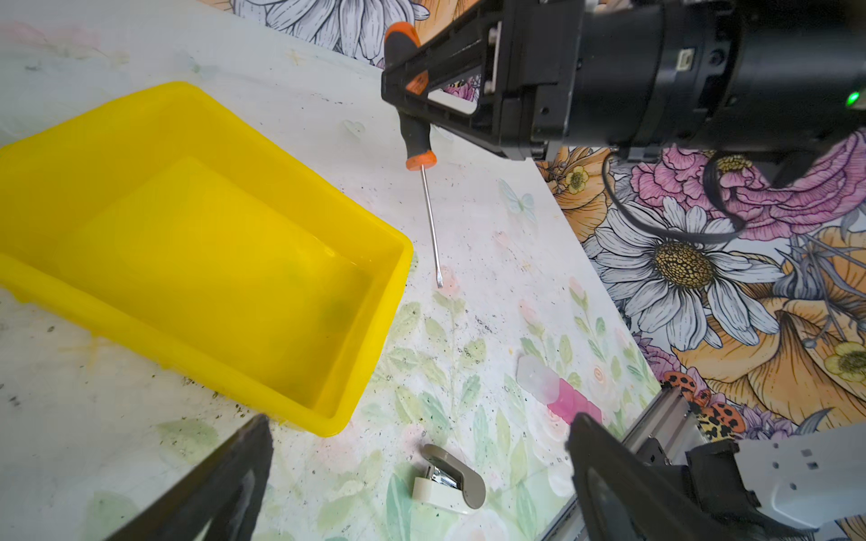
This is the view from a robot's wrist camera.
**Estimate how far the bright yellow plastic bin at pixel <176, 235> sits to the left or right of the gripper tips. Report lengths in millimetres.**
Best guess: 211 mm left.

**how far ahead along the gripper direction is the orange-and-black-handled screwdriver at pixel <401, 36>
Report lengths in millimetres.**
145 mm more.

**What's the lateral misalignment of the orange-and-black-handled screwdriver at pixel <401, 36> relative to the jaws? Report lengths in millimetres.**
10 mm left.

**How much more forward travel do the fingers need to be level with the bright yellow plastic bin at pixel <176, 235>? Report lengths in millimetres.**
Something like 184 mm.

